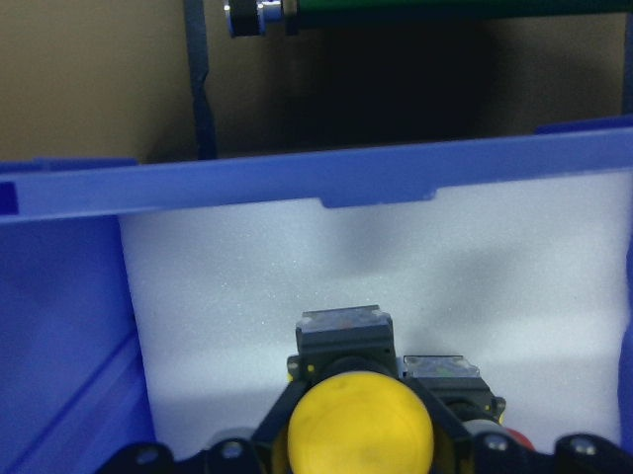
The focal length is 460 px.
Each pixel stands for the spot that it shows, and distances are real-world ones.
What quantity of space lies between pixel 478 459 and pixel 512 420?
17.6 centimetres

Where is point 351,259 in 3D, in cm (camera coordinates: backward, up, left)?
(-23.4, -1.1, -1.7)

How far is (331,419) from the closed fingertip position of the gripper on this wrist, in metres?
0.050

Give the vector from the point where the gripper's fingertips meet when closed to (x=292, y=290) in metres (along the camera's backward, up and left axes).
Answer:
(-0.075, 0.030, 0.025)

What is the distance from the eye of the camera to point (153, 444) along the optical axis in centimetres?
10.7

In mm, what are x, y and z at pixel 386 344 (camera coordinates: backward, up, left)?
(-158, -37, -23)

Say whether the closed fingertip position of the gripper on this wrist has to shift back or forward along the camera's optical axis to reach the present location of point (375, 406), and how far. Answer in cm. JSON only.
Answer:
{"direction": "back", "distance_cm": 4.5}

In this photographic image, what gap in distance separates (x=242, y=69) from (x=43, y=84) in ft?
0.340

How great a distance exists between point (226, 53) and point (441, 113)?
4.70 inches

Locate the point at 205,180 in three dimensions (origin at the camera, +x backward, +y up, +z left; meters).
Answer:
(-0.114, 0.014, 0.028)

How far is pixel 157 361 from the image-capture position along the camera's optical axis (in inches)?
9.27

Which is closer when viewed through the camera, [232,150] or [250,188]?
[250,188]

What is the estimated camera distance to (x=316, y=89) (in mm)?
246

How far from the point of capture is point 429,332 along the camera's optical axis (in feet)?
0.799

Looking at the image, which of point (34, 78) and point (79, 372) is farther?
point (34, 78)

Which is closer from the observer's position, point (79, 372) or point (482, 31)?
point (79, 372)

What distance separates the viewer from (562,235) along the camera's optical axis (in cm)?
23.9

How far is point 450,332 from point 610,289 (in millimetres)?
89

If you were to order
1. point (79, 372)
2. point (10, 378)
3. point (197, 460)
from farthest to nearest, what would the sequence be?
1. point (79, 372)
2. point (10, 378)
3. point (197, 460)

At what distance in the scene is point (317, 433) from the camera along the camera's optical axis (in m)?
0.111

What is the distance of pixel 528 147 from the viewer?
0.118 m

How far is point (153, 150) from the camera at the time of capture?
24.6 centimetres

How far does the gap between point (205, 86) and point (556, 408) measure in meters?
0.261

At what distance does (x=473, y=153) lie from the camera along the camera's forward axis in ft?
0.385

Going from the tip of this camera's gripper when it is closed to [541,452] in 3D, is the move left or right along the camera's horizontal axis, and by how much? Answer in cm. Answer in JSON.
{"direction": "right", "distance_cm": 4.0}

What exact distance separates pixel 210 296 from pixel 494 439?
15.8 centimetres

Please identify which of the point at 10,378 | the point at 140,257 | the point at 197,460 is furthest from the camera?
the point at 140,257
